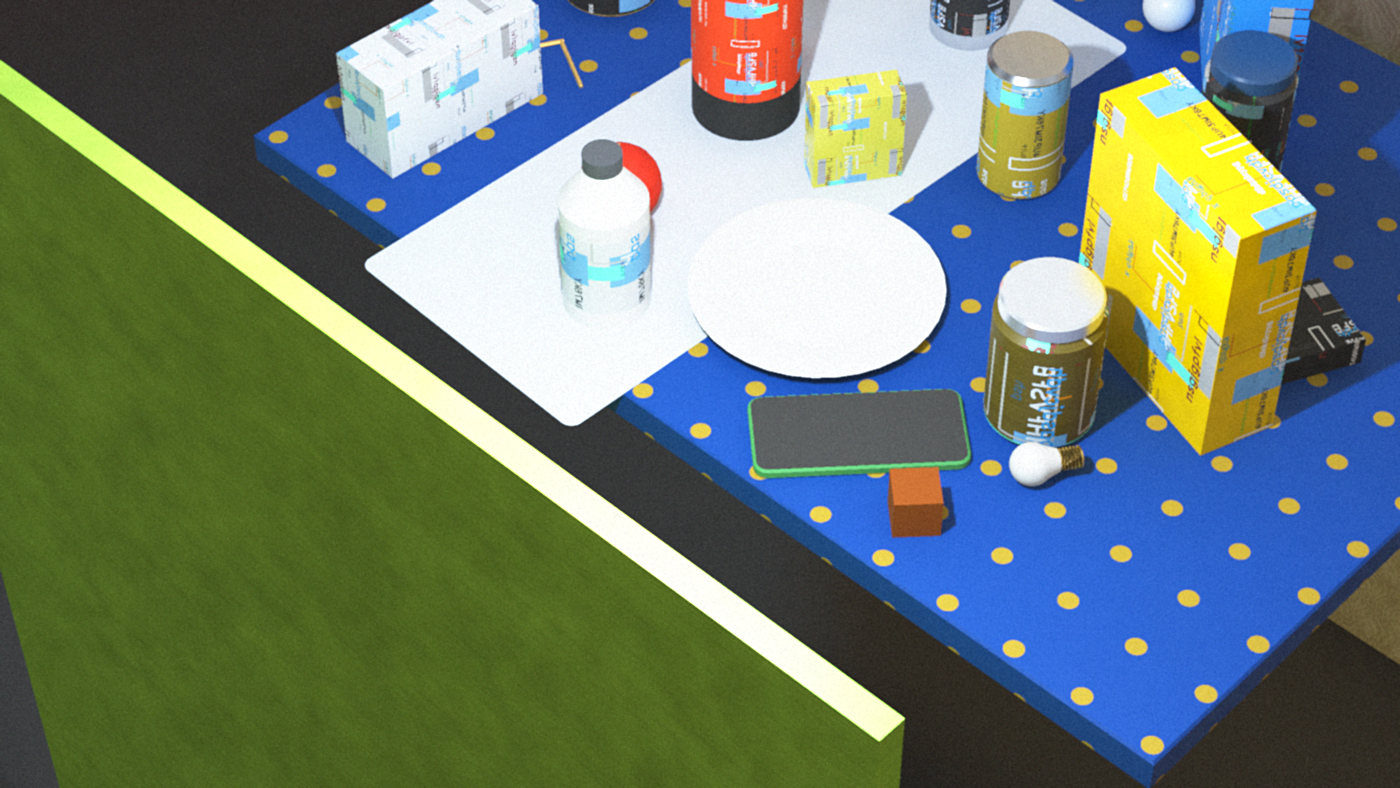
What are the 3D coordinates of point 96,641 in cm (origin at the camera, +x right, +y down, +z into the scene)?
(-48.1, 19.7, 229.7)

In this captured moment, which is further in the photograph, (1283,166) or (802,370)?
(1283,166)

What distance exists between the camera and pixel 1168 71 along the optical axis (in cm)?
203.5

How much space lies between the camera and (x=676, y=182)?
2.272 m

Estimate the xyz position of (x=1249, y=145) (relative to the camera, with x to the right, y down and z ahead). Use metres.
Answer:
(0.377, -0.171, 1.980)

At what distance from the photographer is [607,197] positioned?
2.081 metres

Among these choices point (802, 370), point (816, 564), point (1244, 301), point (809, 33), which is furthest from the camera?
point (816, 564)

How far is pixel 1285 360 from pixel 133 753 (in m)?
1.000

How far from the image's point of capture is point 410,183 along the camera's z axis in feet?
7.454

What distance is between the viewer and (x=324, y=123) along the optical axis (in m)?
2.322

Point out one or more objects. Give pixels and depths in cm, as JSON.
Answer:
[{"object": "can", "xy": [1024, 114], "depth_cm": 219.0}, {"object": "jar", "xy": [1045, 352], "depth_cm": 199.7}]

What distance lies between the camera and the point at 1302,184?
2.270 metres

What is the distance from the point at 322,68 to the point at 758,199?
133.0 centimetres

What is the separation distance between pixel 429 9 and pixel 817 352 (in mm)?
432

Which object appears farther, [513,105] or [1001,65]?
[513,105]

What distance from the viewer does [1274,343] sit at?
201.8 cm

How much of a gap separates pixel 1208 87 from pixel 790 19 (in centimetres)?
32.6

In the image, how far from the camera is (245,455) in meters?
1.879
